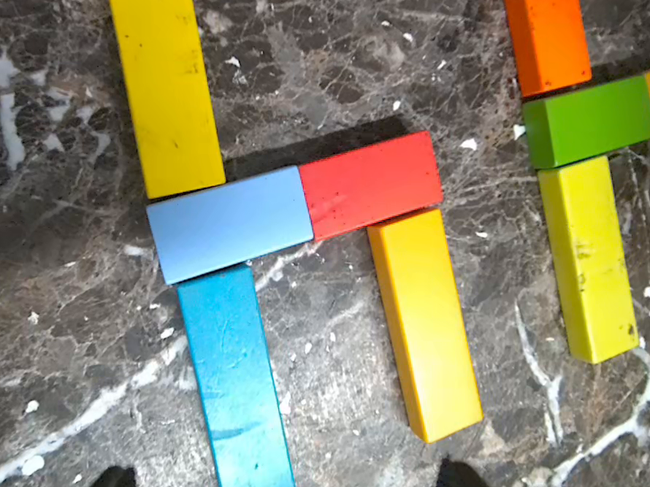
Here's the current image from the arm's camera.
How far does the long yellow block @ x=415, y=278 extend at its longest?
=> Maybe 3.6 inches.
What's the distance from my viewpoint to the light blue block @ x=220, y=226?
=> I'd say 7.3 inches.
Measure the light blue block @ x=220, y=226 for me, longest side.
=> It measures roughly 2.3 inches.
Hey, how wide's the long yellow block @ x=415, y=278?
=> It's about 1.3 inches across.
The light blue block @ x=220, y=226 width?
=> 1.1 inches
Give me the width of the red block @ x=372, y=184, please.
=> Approximately 1.2 inches.
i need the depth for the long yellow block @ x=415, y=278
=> About 8.2 inches from the camera.
